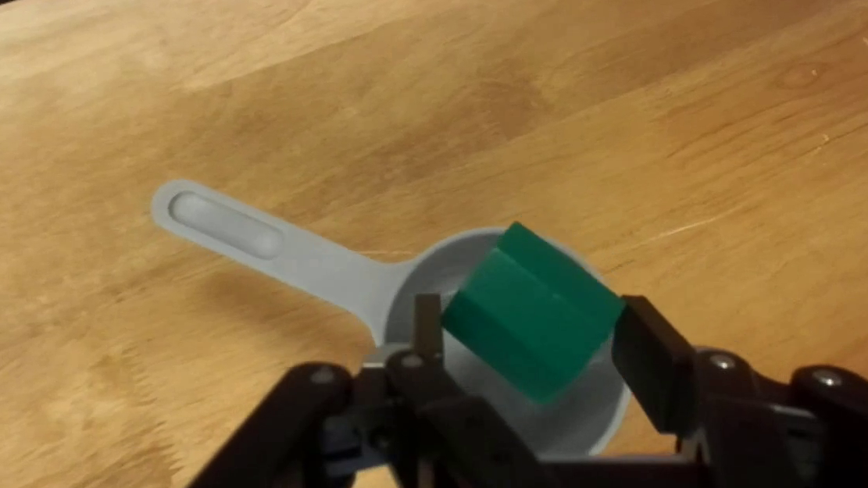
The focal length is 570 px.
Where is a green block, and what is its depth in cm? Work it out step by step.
Pixel: (531, 314)
Edges: (476, 269), (589, 359)
Span in pixels = sqrt((589 - 476)**2 + (359 - 269)**2) = 144 px
Actual span ~ 3.9 cm
Distance from the camera = focal length * actual span / span in pixels = 570 * 3.9 / 144 = 15.4 cm
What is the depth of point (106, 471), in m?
0.221
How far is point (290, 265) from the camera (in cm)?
18.7
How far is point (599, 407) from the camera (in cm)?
20.1
